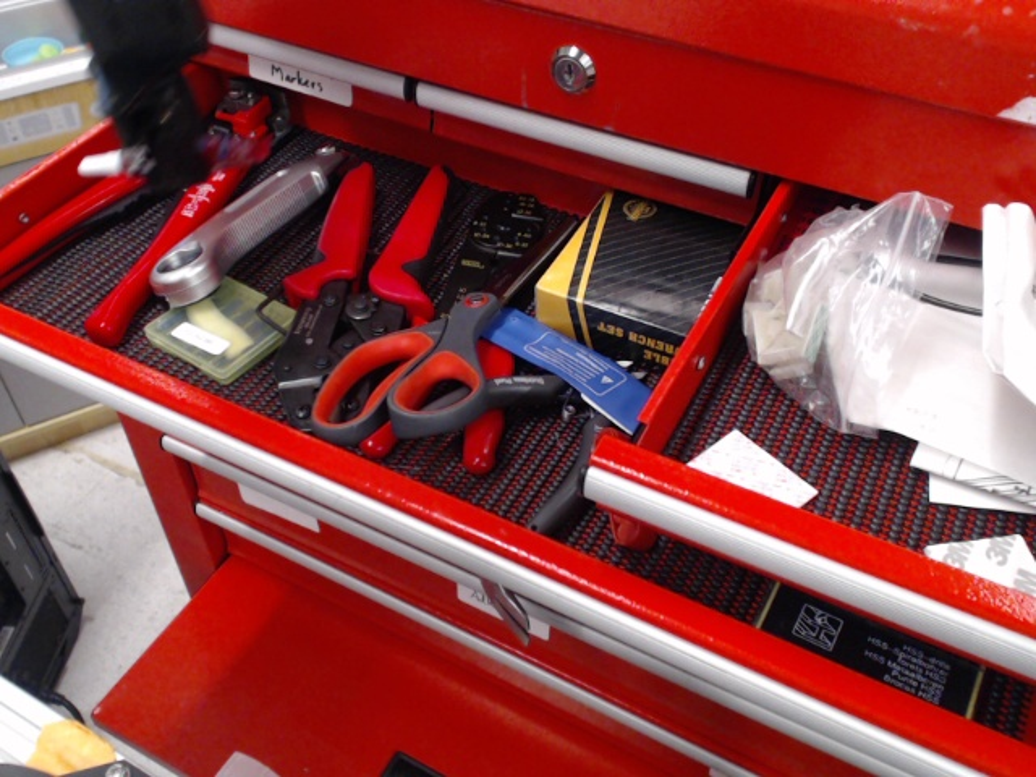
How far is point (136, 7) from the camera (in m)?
0.380
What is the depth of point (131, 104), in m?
0.373
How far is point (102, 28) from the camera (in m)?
0.384
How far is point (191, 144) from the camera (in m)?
0.419
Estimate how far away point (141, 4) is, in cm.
38.0
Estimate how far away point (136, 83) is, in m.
0.381
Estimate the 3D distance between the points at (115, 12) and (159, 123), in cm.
4.5
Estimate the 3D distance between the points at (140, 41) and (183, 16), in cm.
2.1
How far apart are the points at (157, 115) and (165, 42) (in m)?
0.029
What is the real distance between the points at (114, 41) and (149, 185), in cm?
6.4
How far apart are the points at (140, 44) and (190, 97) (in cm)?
4.6
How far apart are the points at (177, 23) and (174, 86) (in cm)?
4.8
